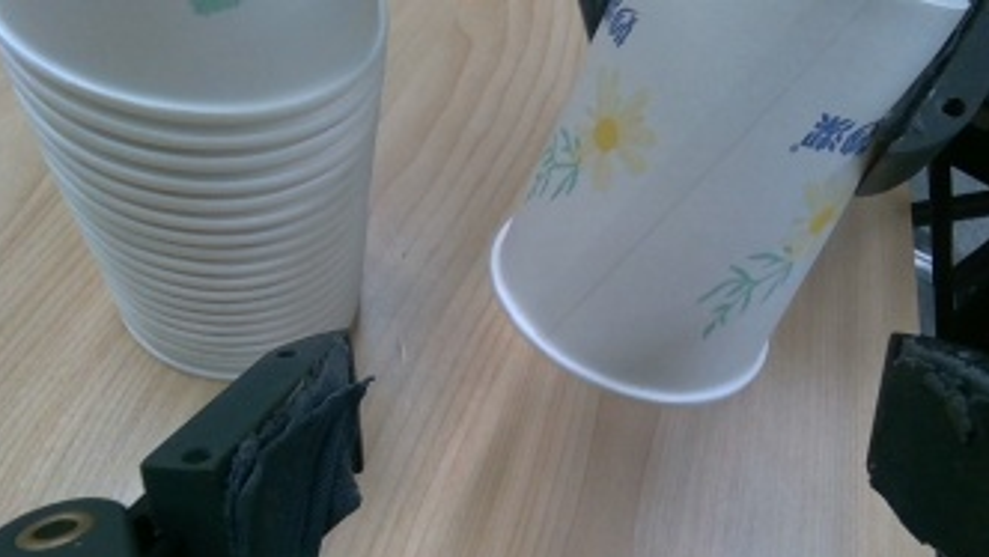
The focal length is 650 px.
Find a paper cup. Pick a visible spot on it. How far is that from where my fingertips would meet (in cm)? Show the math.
Where the fingertips would meet: at (606, 400), depth ≈ 11.4 cm
Paper cup: at (701, 165), depth ≈ 10.5 cm
Ahead = object depth − fingertip depth = 10.5 − 11.4 = -0.9 cm
Right of the fingertips ≈ 1.5 cm
Down from the fingertips ≈ -3.9 cm
Straight-line distance = √(ahead² + right² + down²) = √((-0.9)² + 1.5² + (-3.9)²) = 4.3 cm
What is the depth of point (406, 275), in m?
0.23
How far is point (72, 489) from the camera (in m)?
0.17
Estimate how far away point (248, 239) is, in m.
0.14
